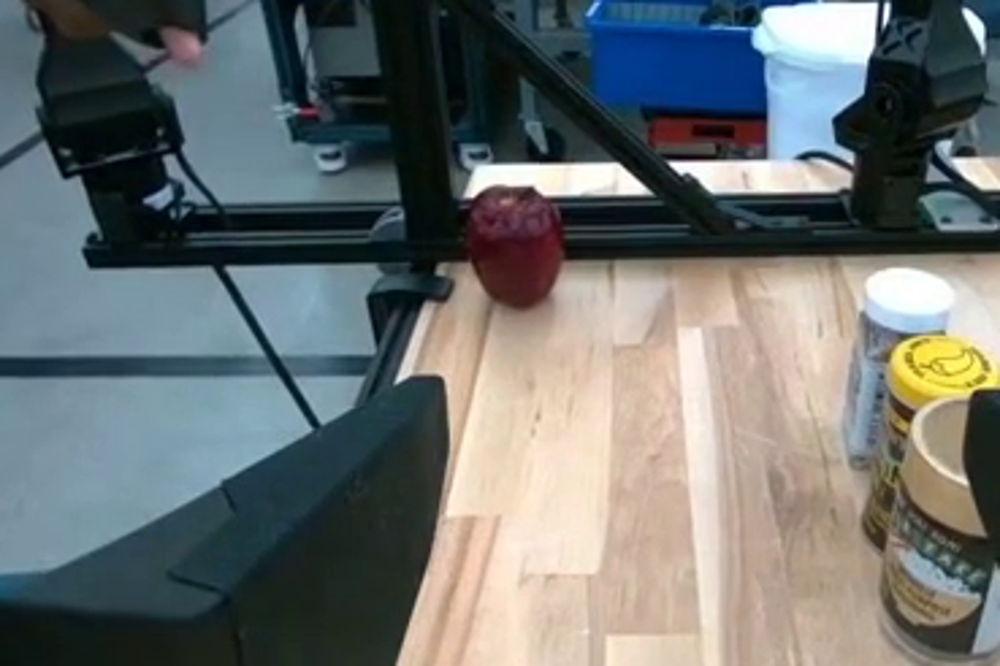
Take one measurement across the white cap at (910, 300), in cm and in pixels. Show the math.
Actual size ≈ 4.5 cm
Endpoints: (865, 300), (955, 300)
Size in pixels = 955 - 865 = 90 px
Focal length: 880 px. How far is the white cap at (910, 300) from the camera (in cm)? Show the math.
Distance from the camera = focal length * actual size / size in pixels = 880 * 4.5 / 90 = 44.0 cm
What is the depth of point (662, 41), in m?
2.04
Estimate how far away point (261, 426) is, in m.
1.69
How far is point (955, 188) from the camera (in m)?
0.74
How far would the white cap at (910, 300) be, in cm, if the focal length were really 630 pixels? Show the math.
Distance from the camera = focal length * actual size / size in pixels = 630 * 4.5 / 90 = 31.5 cm
